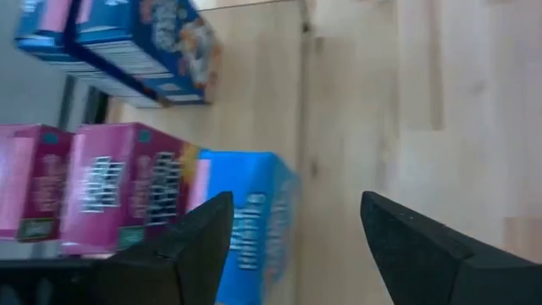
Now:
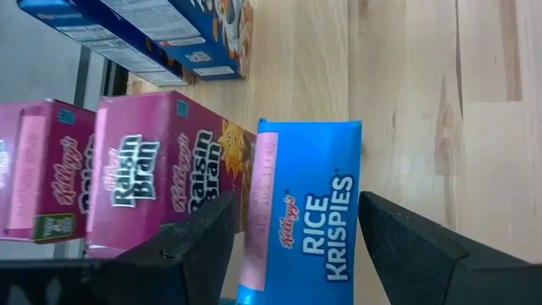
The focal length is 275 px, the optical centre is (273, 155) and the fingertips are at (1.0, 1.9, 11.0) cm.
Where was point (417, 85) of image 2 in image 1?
[360, 114]
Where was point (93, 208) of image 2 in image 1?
[68, 214]
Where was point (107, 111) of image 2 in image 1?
[83, 137]
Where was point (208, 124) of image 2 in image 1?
[169, 147]
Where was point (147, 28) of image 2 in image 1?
[124, 65]
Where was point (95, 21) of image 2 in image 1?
[80, 59]
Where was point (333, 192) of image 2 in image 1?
[248, 205]
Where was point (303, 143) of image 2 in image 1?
[231, 165]
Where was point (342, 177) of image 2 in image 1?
[257, 194]
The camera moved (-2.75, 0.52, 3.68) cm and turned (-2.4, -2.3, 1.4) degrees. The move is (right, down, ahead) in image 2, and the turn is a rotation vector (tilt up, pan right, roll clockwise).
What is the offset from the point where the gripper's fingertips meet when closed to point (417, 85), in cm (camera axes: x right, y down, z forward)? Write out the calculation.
Same point in image 1: (360, 114)
Lens distortion: small
Corrected for the turn = (360, 114) rotated by (2.4, 2.3, -1.4) degrees = (372, 99)
Parallax in x = 372 − 417 = -45 px
Pixels from centre = 372 − 273 = 99 px
Depth = (focal length × move right − pixels from centre × move ahead) / parallax = (275 × (-2.75) − 99 × 3.68) / (-45) = (-756.25 − 364.32) / (-45) = -1120.57 / (-45) = 24.9 cm
Right of the camera = (x − centre x) × depth / focal length = (417 − 273) × 24.9 / 275 = 13.0 cm
Down from the camera = (y − centre y) × depth / focal length = (85 − 155) × 24.9 / 275 = -6.3 cm
From the fingertips = (right, down, depth) − fingertips = (13.0, -6.3, 24.9) − (1.0, 1.9, 11.0) = (12.0, -8.2, 13.9) cm
Between the fingers? no
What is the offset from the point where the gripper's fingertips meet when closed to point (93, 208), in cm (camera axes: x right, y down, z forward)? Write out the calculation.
Same point in image 1: (68, 214)
Lens distortion: small
Corrected for the turn = (68, 214) rotated by (2.4, 2.3, -1.4) degrees = (88, 205)
Parallax in x = 88 − 93 = -5 px, too small to triangulate
Depth ≈ 11.4 cm
Right of the camera = (x − centre x) × depth / focal length = (93 − 273) × 11.4 / 275 = -7.5 cm
Down from the camera = (y − centre y) × depth / focal length = (208 − 155) × 11.4 / 275 = 2.2 cm
From the fingertips = (right, down, depth) − fingertips = (-7.5, 2.2, 11.4) − (1.0, 1.9, 11.0) = (-8.5, 0.3, 0.4) cm
Between the fingers? no
